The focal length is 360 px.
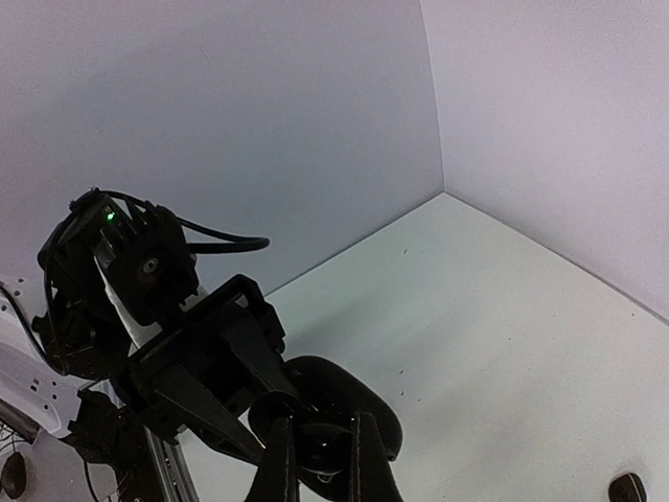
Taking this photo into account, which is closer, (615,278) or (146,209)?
(146,209)

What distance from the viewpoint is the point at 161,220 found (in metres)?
0.127

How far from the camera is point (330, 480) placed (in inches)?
2.65

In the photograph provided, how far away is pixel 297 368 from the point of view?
0.134 metres

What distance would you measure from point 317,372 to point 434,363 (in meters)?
0.403

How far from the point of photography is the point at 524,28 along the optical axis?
16.16 inches

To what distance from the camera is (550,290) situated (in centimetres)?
51.4

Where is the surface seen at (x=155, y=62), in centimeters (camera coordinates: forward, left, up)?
(40.0, 23.1, 25.5)

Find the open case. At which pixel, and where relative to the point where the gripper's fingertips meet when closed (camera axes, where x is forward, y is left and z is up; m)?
[345, 407], offset (0.028, -0.007, -0.004)

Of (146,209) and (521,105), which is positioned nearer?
(146,209)

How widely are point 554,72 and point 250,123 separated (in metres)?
0.468

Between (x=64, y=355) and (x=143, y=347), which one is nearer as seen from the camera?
(x=143, y=347)

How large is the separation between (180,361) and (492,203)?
2.252 ft

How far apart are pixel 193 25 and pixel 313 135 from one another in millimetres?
263

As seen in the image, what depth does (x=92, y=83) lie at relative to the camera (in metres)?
0.368

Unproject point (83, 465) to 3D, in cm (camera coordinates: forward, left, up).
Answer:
(43.9, 41.6, -36.5)

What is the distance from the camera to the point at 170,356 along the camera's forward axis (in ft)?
0.546

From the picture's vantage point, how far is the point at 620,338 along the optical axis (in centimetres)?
40.6
